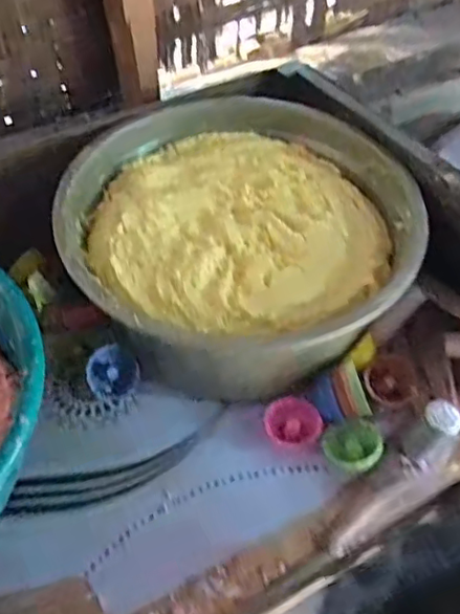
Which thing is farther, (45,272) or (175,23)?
(175,23)

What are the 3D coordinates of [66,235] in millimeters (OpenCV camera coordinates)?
(-177, -78, 679)

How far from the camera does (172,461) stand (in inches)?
27.73

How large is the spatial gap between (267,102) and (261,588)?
61.5cm

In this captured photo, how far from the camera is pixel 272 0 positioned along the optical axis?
3.363 feet

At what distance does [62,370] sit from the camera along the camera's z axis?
0.758 meters

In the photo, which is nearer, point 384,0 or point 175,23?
point 175,23

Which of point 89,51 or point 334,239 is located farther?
point 89,51

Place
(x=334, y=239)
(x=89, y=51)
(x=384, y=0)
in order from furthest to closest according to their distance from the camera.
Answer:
(x=384, y=0), (x=89, y=51), (x=334, y=239)

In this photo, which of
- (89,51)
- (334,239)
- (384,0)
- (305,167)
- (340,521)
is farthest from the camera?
(384,0)

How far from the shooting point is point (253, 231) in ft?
2.420

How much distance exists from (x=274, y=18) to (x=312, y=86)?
26.4 centimetres

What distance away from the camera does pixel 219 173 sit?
2.648 ft

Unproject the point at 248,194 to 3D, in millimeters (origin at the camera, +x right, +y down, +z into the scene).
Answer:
(23, -137, 780)

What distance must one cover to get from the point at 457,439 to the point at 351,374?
0.444ft

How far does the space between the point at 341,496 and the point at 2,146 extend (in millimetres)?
684

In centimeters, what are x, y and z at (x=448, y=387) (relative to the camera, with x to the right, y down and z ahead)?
(24.3, 8.9, 70.5)

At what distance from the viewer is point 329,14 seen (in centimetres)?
109.9

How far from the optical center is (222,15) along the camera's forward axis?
99.9cm

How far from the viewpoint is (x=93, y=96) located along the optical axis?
3.130 ft

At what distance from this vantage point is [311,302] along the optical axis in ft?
2.217

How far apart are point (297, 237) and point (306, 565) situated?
1.161ft
